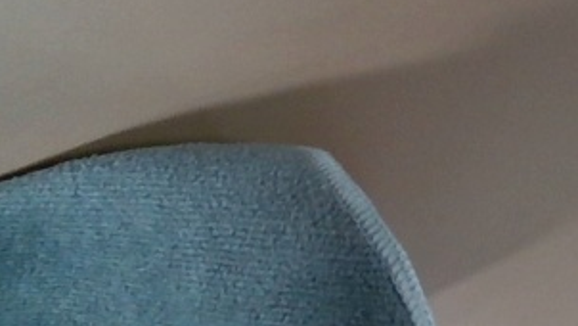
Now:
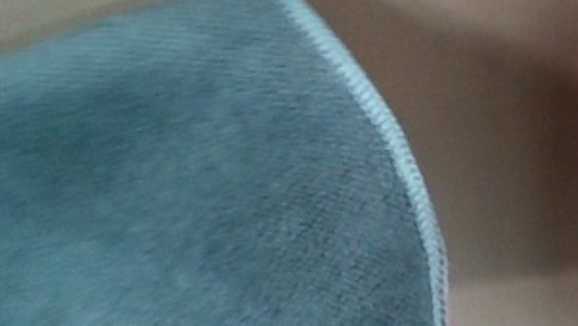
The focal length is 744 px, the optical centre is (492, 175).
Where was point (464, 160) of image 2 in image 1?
out of view
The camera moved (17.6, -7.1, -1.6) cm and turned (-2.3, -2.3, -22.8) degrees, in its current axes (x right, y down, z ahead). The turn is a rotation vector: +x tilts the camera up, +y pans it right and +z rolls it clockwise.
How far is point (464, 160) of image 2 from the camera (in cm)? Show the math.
Same point in image 1: out of view, so can't triangulate
Estimated depth ≈ 25.5 cm
